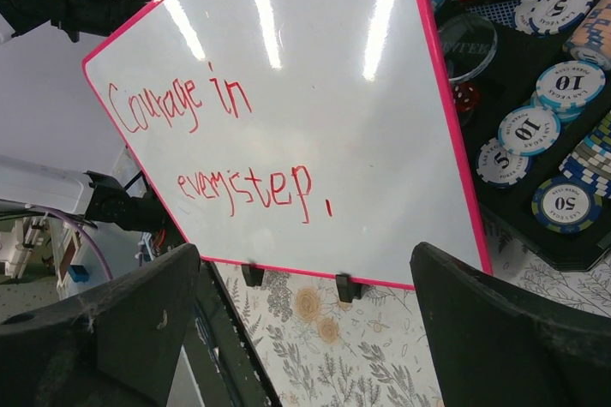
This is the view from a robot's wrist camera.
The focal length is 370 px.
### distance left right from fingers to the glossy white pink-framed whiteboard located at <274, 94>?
2.5cm to the left

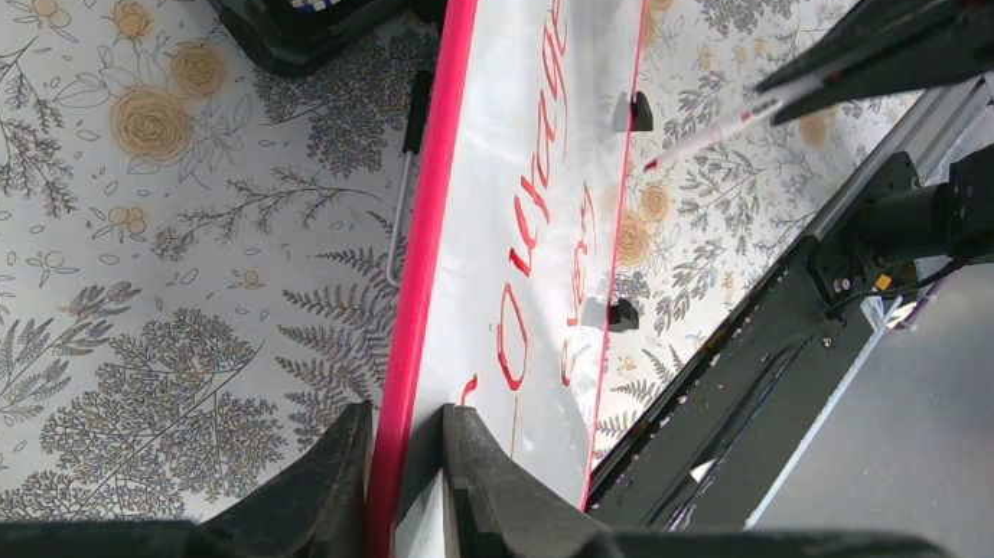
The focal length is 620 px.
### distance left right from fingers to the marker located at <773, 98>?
15.4cm to the right

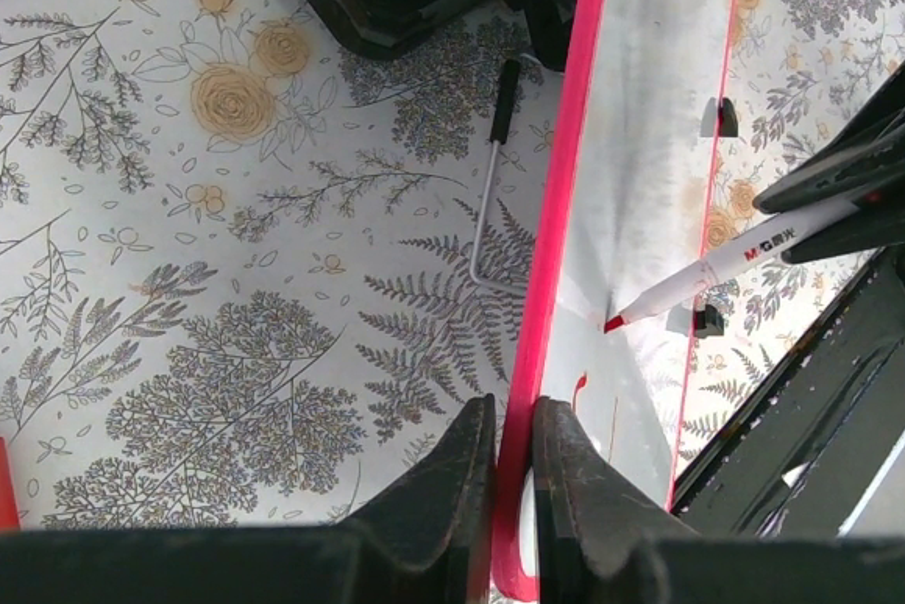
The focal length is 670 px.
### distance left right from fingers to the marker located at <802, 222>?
7.8cm to the right

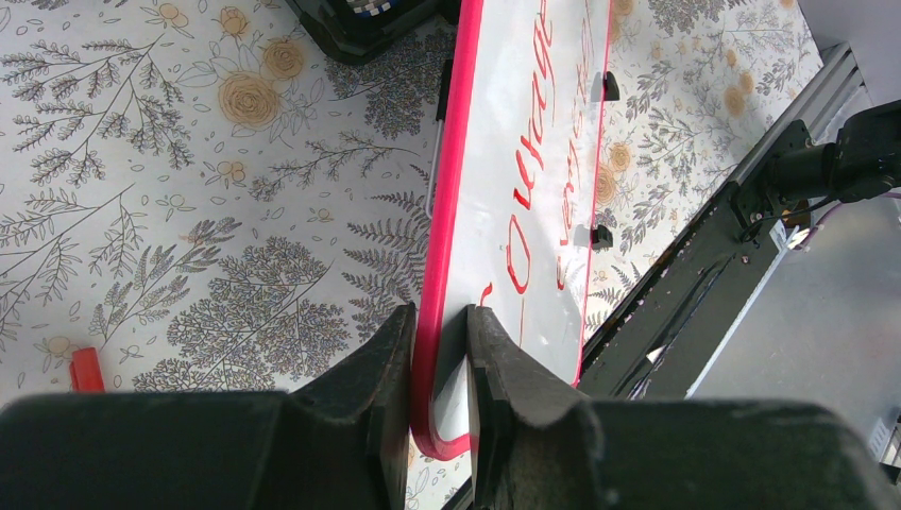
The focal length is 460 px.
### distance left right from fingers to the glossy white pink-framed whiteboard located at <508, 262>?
2.4cm to the right

